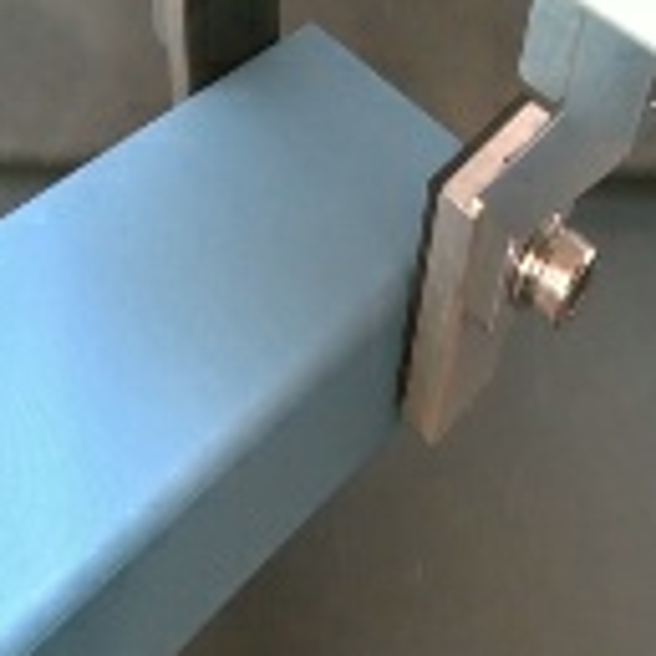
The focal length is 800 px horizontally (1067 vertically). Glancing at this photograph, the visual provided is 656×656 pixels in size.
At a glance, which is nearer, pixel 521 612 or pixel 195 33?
pixel 195 33

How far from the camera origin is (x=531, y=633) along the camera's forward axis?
0.18 m

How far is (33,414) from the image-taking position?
10.7 centimetres

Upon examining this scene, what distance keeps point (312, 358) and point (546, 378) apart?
114 mm

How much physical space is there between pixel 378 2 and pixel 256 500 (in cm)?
15.4

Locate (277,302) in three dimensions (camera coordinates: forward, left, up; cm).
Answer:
(12.4, 0.8, 0.3)

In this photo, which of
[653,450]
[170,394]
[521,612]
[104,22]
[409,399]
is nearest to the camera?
[170,394]

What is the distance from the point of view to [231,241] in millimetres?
130

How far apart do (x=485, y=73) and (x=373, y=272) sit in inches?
5.22

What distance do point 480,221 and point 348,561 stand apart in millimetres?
87

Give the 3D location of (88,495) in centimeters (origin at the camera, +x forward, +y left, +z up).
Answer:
(10.2, 3.1, -1.6)

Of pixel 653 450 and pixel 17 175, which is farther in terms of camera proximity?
pixel 17 175

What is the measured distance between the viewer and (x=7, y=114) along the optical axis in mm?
236

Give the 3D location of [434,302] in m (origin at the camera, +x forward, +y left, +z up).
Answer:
(0.125, -0.016, 0.003)

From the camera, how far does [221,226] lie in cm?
13.2

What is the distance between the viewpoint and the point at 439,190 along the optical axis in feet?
0.38

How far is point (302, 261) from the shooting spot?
0.13 meters

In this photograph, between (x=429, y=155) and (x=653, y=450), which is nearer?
(x=429, y=155)

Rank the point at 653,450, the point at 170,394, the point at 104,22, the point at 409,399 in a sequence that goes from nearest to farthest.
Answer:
the point at 170,394, the point at 409,399, the point at 653,450, the point at 104,22

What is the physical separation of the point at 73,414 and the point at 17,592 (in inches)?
0.85

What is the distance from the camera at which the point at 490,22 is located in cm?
24.6

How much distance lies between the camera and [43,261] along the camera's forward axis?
123 millimetres
